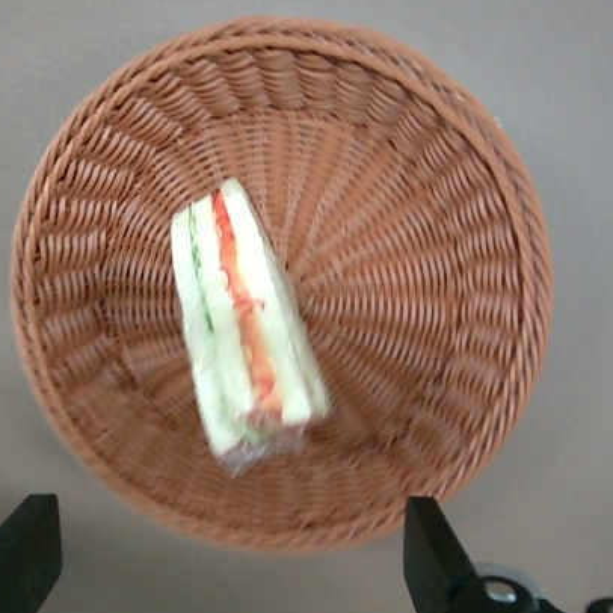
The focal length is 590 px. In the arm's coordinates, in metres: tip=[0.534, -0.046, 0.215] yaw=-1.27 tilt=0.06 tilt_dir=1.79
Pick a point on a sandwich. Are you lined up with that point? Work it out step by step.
Sandwich: pixel (243, 325)
Spot straight below the gripper: (264, 402)
Offset right in the picture: about -0.012 m
Offset up in the picture: about 0.030 m
Picture right, in the arm's axes = (cos(yaw), sin(yaw)) = (cos(-1.27), sin(-1.27)) = (0.296, -0.955)
Picture up, in the arm's axes = (-sin(yaw), cos(yaw)) = (0.955, 0.296)
Move = offset right * picture right + offset up * picture up = -0.012 * (0.296, -0.955) + 0.030 * (0.955, 0.296) = (0.025, 0.020) m
Target = tip + move = (0.534, -0.046) + (0.025, 0.020) = (0.559, -0.026) m
Length of the move = sqrt(0.025^2 + 0.020^2) = 0.032 m
Lined up (within 0.02 m)? 0.032 >= 0.02, so no
